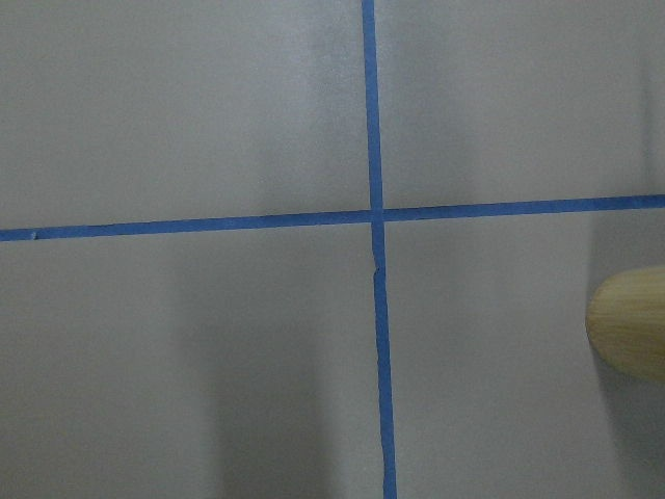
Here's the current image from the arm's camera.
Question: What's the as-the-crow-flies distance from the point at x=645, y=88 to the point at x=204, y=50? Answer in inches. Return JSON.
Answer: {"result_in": 14.2}

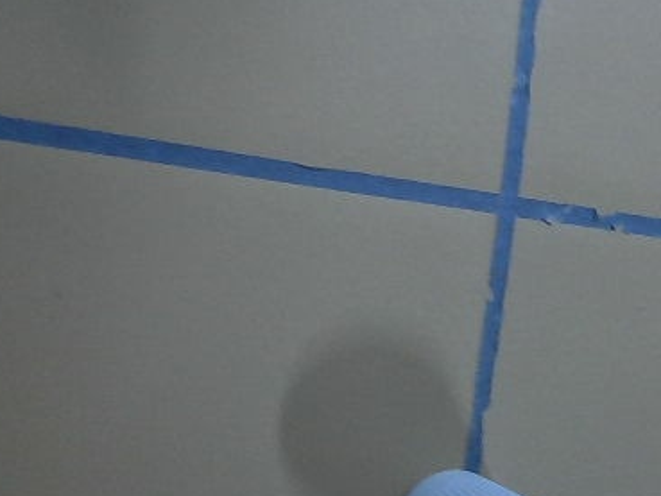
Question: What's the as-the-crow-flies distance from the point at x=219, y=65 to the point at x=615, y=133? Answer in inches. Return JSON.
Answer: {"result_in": 7.7}

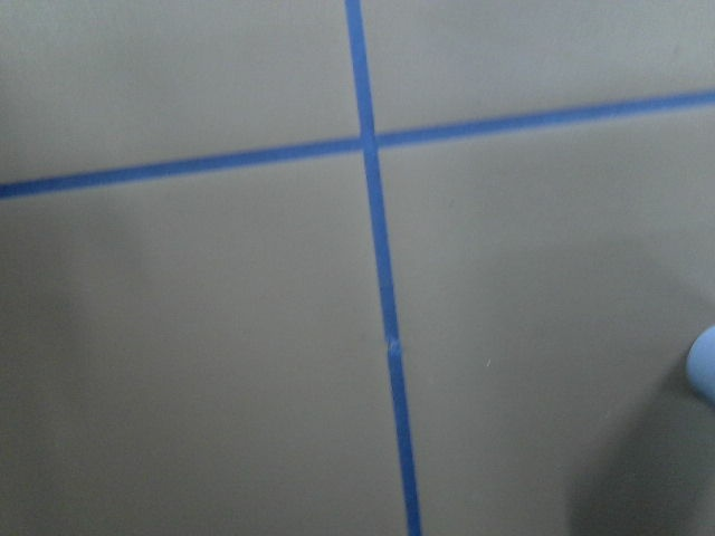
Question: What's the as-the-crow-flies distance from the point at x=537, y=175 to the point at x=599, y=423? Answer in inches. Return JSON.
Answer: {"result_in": 6.8}

